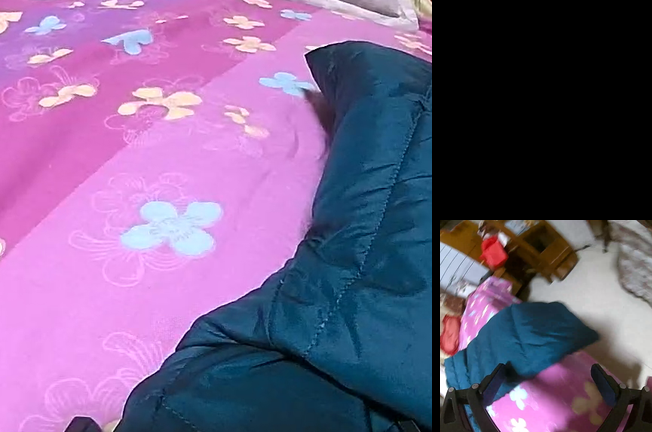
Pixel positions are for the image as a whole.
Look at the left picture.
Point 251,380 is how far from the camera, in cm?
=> 11.4 cm.
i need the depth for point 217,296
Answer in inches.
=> 6.3 in.
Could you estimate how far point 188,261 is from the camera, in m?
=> 0.170 m.
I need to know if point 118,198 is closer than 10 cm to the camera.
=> No.
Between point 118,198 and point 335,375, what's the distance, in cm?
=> 12.1 cm.
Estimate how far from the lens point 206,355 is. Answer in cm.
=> 12.2 cm.
